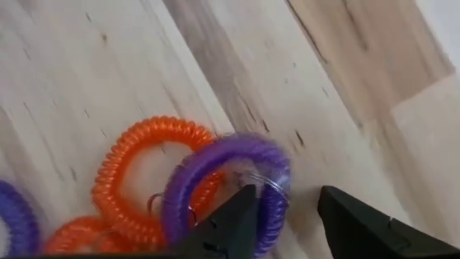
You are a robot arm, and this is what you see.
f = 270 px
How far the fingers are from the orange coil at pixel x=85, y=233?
roughly 3.2 in
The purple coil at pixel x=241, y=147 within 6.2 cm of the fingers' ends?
yep
